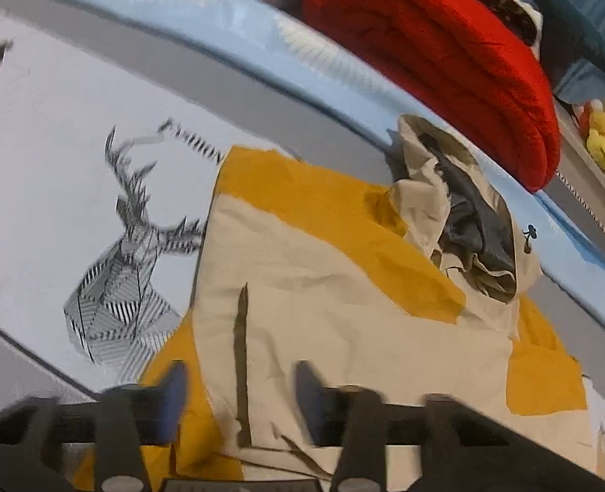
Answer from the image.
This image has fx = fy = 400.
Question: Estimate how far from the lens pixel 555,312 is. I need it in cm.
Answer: Approx. 59.2 cm

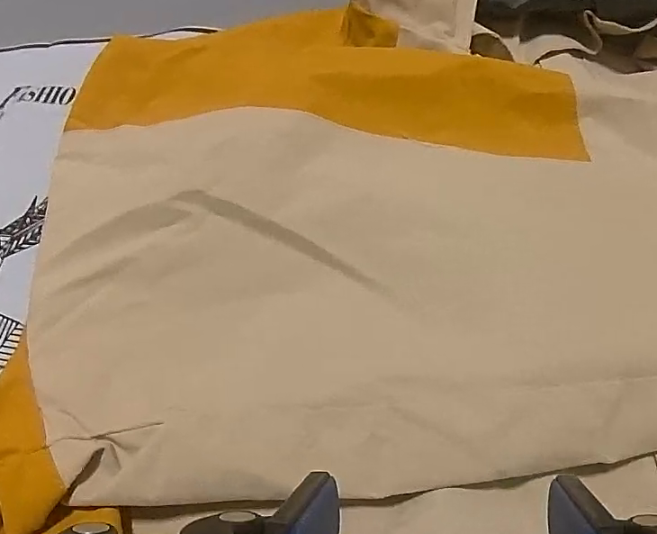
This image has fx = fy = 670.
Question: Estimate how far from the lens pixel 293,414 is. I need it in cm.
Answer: Approx. 23.6 cm

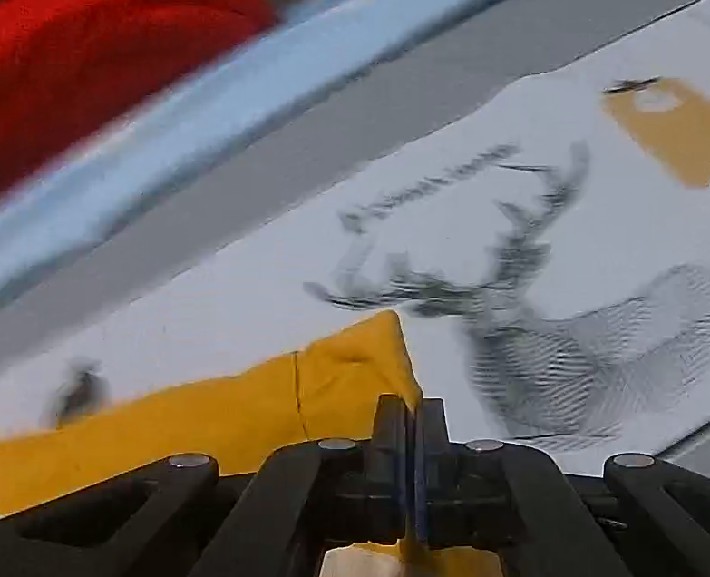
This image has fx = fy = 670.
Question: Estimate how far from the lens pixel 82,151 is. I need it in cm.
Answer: Approx. 72.0 cm

